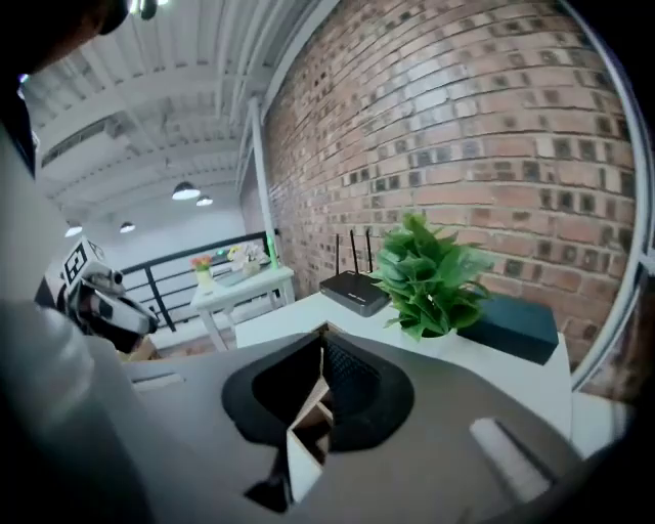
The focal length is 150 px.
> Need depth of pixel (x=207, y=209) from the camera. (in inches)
The camera is separated from pixel (x=207, y=209) by 150.9 in.
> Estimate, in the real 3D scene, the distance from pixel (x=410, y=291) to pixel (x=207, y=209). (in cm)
From pixel (x=410, y=291) to pixel (x=207, y=209) it is 532.3 cm.
